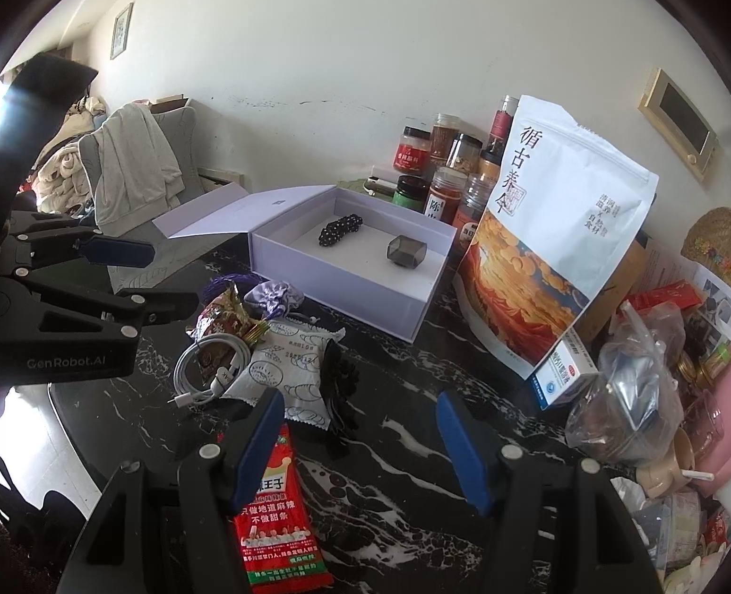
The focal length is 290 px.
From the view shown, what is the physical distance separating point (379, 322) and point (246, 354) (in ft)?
0.50

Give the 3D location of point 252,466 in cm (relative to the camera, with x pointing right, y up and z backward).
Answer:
(-3.3, -4.9, -7.0)

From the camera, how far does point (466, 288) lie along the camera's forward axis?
0.38 metres

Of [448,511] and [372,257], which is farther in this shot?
[372,257]

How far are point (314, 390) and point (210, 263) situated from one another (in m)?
0.26

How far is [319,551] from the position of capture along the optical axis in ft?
0.48

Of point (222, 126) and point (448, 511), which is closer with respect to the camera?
point (448, 511)

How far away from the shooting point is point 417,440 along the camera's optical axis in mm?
234

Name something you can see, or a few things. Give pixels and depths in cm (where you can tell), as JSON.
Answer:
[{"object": "open white box", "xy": [361, 291], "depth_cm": 31.0}, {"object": "white printed sachet", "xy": [291, 372], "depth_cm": 22.3}, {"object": "coiled white cable", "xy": [210, 367]}, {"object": "lilac pouch", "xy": [274, 297], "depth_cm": 26.5}, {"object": "small grey cube", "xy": [406, 252], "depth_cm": 40.9}, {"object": "red snack pack", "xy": [271, 514], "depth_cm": 15.5}]

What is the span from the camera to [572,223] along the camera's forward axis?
223 mm

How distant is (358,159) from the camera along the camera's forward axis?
71.2cm

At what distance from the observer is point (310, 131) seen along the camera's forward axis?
72.4cm

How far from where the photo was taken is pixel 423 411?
0.26 metres

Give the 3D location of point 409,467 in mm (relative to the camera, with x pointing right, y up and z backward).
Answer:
(38, -143, -213)

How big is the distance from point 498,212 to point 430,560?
0.36m

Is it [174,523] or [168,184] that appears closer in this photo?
[174,523]

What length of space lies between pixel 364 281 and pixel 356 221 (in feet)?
0.68

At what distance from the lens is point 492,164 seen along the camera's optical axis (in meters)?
0.51
